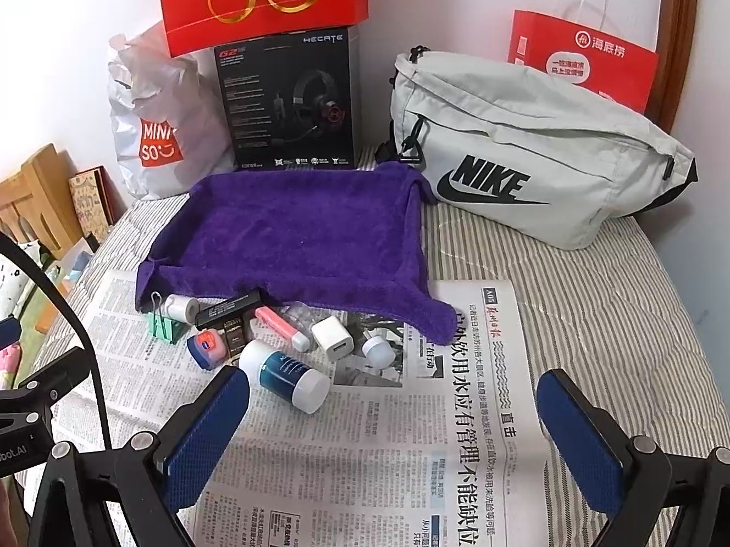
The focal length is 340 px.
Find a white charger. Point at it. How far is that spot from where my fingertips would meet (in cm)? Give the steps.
Where the fingertips would meet: at (396, 365), depth ≈ 12.9 cm
White charger: at (333, 337), depth ≈ 28.7 cm
Forward = object depth - fingertip depth = 28.7 - 12.9 = 15.8 cm
Right of the fingertips ≈ -5.3 cm
Down from the fingertips ≈ 2.1 cm
Total distance = sqrt(forward^2 + right^2 + down^2) = sqrt(15.8^2 + (-5.3)^2 + 2.1^2) = 16.8 cm
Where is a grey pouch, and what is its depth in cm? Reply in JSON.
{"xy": [530, 157], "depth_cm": 35.2}
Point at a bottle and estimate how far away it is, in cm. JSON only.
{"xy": [285, 375], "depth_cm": 24.9}
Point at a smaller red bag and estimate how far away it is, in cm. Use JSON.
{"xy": [585, 59], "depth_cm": 36.0}
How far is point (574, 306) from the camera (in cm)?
33.6
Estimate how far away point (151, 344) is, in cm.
29.8
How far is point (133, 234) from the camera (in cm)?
43.3
